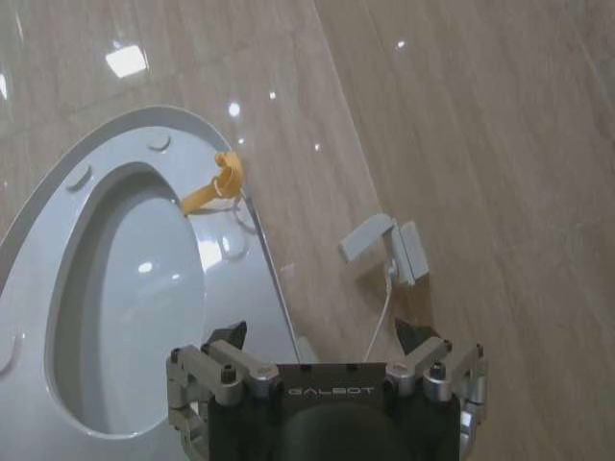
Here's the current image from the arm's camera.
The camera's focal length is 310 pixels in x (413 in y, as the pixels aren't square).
- nearest pick (the point at (227, 232), the point at (12, 157)): the point at (227, 232)
- the point at (546, 55)-the point at (455, 219) closer to camera: the point at (546, 55)
- more remote of the point at (145, 251) and the point at (551, 225): the point at (145, 251)
